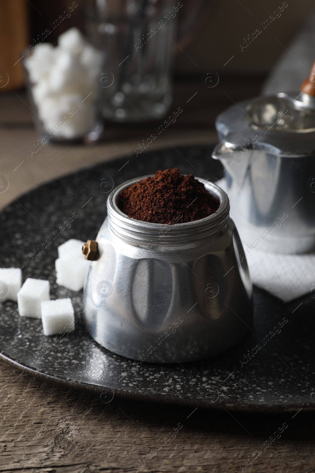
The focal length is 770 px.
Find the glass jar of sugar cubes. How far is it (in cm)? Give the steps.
Location: (64, 88)
Edges: (61, 34), (67, 140)
Size in the image = √((67 − 61)² + (140 − 34)²) = 106 px
Real size ≈ 8.4 cm
Depth = focal length × real size ÷ size in the image = 770 × 8.4 ÷ 106 = 61.0 cm
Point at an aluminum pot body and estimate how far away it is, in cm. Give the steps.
Location: (168, 285)
Edges: (84, 292), (249, 280)
Size in the image = √((249 − 84)² + (292 − 280)²) = 165 px
Real size ≈ 7.6 cm
Depth = focal length × real size ÷ size in the image = 770 × 7.6 ÷ 165 = 35.5 cm
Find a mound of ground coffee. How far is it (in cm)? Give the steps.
Location: (167, 198)
Edges: (119, 198), (217, 199)
Size in the image = √((217 − 119)² + (199 − 198)²) = 98 px
Real size ≈ 4.5 cm
Depth = focal length × real size ÷ size in the image = 770 × 4.5 ÷ 98 = 35.4 cm
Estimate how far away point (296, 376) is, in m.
0.35
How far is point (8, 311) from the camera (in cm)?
39.1
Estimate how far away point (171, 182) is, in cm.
36.1
